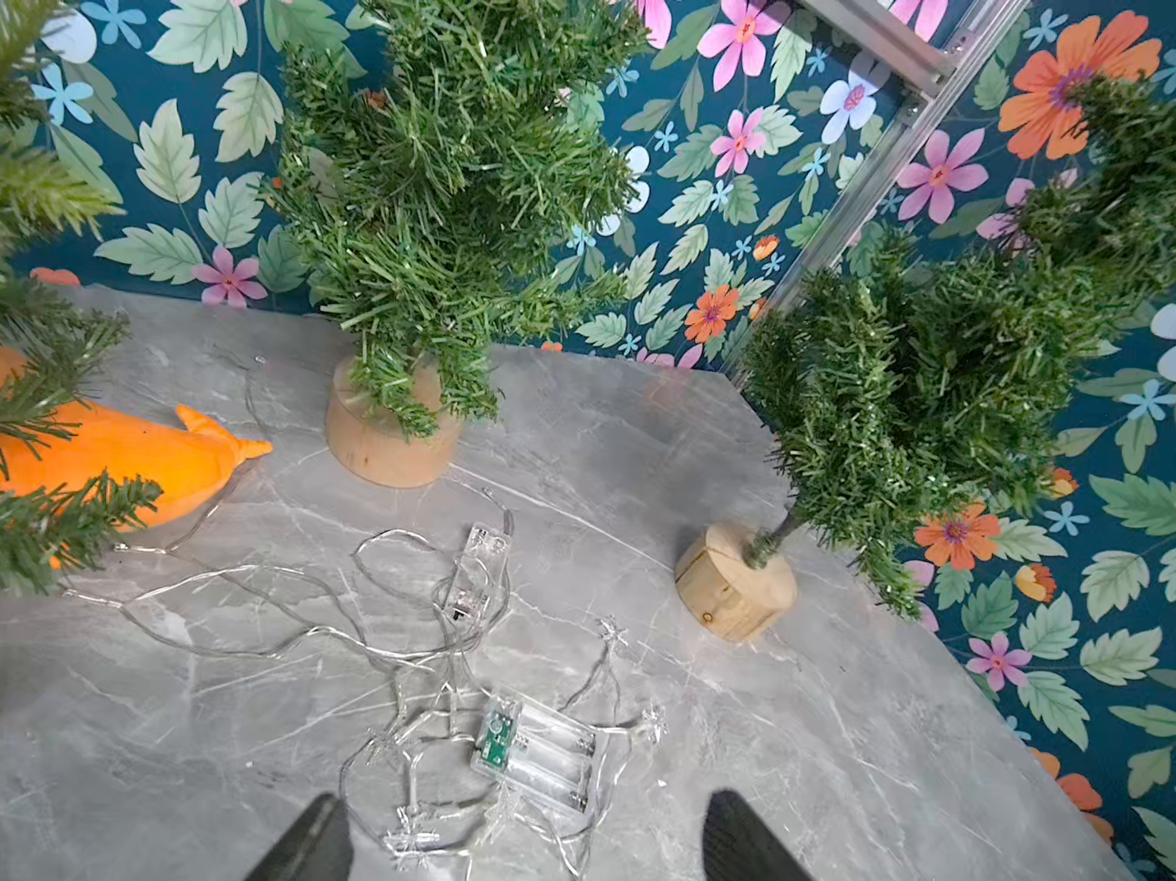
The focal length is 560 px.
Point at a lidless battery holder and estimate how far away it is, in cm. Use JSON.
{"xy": [533, 746], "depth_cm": 36.0}
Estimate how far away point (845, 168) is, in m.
0.705
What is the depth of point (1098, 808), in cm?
58.3
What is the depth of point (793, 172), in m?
0.683
